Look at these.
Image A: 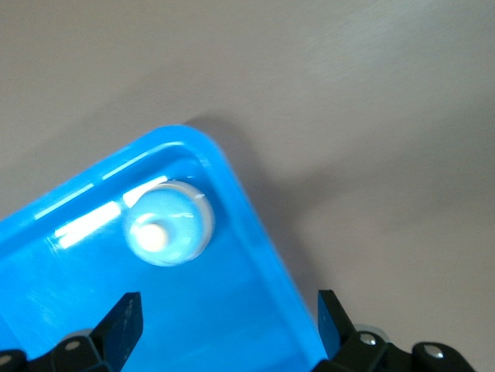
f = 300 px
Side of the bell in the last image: left.
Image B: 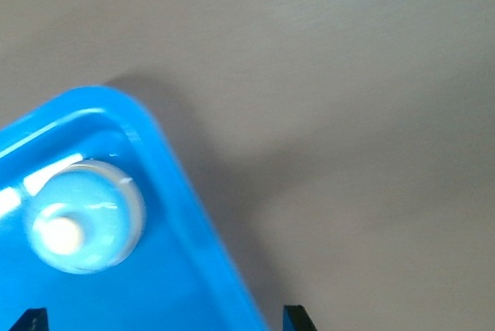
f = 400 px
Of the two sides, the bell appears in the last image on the left.
